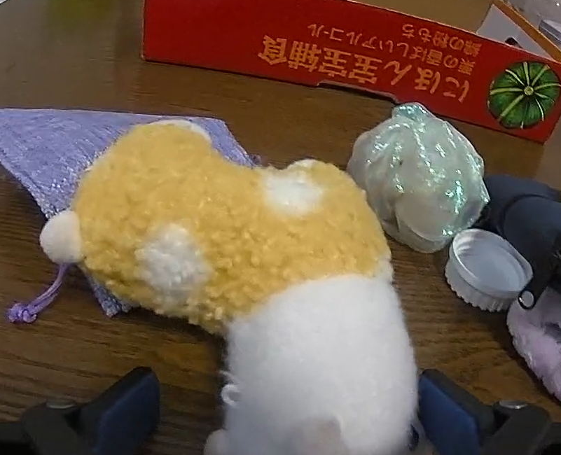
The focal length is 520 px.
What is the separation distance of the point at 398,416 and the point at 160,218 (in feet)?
0.264

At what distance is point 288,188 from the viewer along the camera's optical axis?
5.96 inches

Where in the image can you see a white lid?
(487, 270)

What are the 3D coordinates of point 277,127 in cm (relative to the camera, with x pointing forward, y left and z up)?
(32.0, 0.2, 6.2)

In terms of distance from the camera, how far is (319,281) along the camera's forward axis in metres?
0.139

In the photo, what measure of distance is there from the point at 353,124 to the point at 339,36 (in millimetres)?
66

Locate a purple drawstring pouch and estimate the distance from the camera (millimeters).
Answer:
[38, 148], 203 millimeters

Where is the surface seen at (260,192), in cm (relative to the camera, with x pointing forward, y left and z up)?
(14.8, 0.6, 1.0)

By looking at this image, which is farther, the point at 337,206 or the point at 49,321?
the point at 49,321

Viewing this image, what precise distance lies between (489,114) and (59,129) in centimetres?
30.8

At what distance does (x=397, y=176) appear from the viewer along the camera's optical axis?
0.745 feet

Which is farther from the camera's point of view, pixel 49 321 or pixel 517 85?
pixel 517 85

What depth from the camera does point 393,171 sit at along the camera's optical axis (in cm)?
22.7

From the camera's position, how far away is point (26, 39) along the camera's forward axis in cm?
38.5

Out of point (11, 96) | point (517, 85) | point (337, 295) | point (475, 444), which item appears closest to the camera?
point (475, 444)

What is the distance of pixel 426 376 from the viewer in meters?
0.134

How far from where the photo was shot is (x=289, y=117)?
33.2 cm

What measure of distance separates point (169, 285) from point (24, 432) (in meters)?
0.061

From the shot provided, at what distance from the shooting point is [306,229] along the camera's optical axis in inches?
5.68
